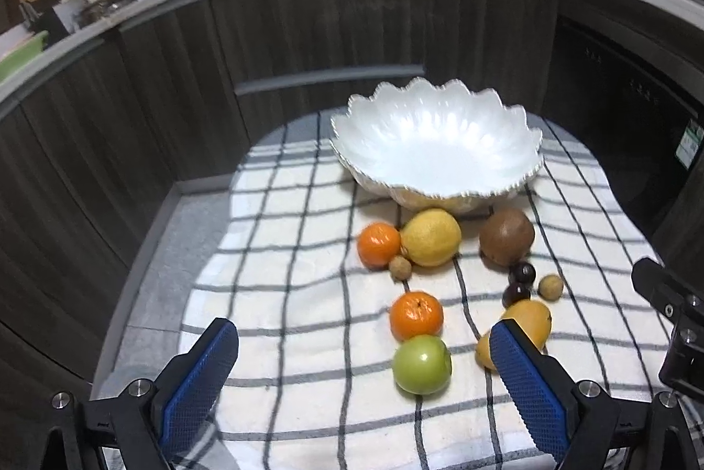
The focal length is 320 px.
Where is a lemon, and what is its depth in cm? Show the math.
Position in the image: (432, 235)
Endpoints: (410, 259), (452, 216)
Apparent size = √((452 − 410)² + (259 − 216)²) = 60 px
True size ≈ 6.0 cm
Depth = focal length × true size / apparent size = 320 × 6.0 / 60 = 32.0 cm
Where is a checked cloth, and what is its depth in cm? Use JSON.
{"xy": [312, 456], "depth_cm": 21.1}
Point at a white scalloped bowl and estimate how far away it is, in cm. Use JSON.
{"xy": [423, 145], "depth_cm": 47.4}
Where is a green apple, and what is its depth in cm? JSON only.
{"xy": [423, 359], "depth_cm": 21.9}
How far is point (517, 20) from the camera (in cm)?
71.9
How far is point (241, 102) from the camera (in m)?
0.92
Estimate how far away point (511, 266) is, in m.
0.31
